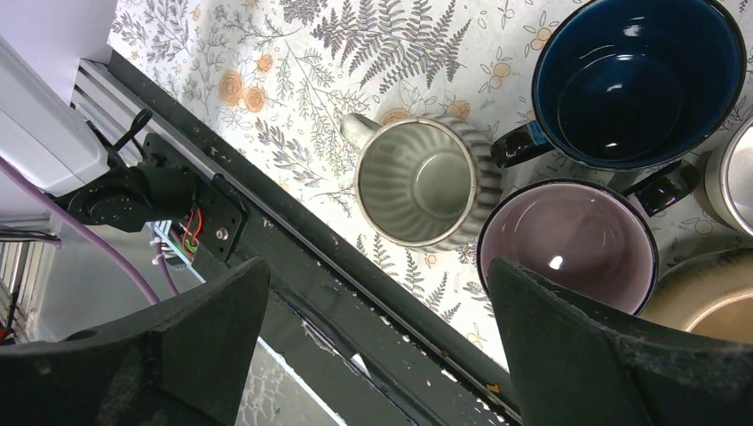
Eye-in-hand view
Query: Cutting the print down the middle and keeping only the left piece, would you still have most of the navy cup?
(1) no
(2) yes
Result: 1
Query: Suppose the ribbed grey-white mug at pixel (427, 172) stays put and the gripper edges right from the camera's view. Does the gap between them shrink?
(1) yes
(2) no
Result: 1
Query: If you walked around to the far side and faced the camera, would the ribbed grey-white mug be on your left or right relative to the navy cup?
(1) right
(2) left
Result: 1
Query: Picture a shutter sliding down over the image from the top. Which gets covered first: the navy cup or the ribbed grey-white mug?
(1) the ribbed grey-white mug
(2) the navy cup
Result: 2
